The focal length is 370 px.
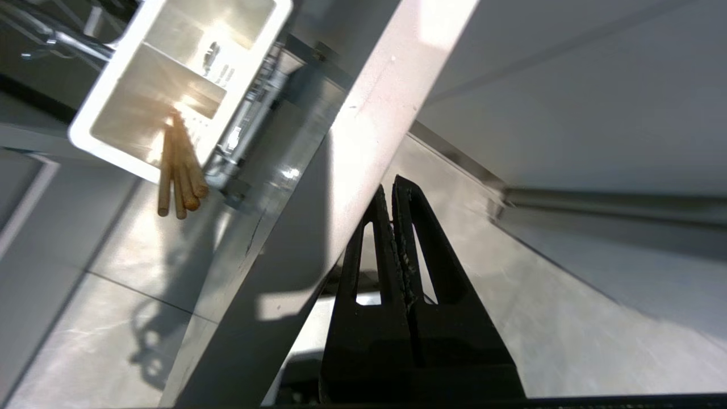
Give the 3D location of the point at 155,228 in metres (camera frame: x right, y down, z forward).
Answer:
(-0.439, 0.041, 0.784)

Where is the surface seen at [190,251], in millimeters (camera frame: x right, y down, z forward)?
(-373, 95, 806)

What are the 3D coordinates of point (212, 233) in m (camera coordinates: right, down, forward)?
(-0.328, 0.054, 0.815)

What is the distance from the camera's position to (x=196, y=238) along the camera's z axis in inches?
31.83

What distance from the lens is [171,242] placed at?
0.795 m

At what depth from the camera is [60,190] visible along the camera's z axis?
39.9 centimetres

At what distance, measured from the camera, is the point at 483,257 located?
0.976 m

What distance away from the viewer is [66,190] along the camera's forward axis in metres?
0.416

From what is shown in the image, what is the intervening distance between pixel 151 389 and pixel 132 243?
13.20 inches

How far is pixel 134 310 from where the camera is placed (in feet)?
2.548

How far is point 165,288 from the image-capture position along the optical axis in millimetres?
794

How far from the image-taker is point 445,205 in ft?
3.206

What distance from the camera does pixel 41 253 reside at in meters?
0.432
